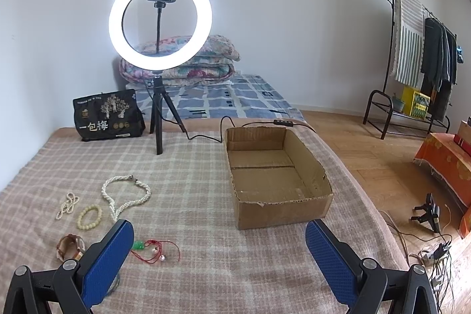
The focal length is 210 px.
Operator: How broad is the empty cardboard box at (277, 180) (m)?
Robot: About 0.187 metres
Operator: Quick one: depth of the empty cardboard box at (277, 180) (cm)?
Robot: About 41.5 centimetres
